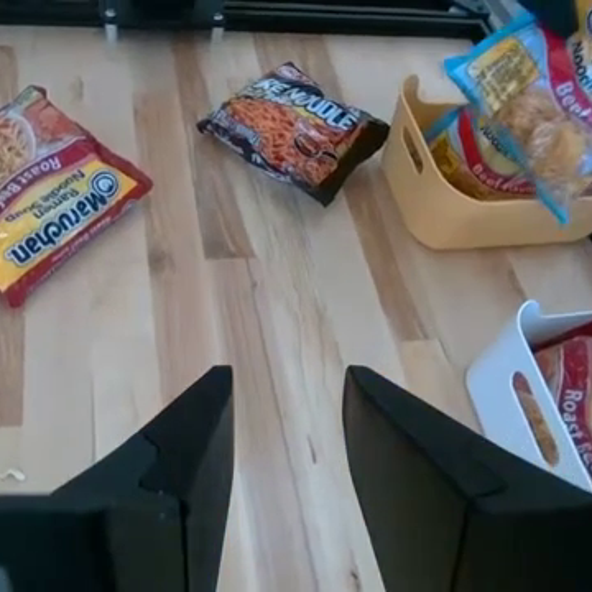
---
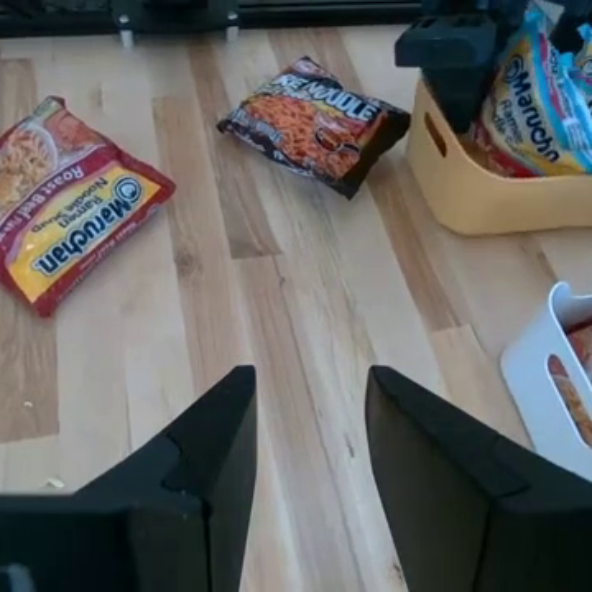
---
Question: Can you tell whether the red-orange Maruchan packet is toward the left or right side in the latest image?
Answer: left

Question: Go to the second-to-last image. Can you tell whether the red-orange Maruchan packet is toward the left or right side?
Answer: left

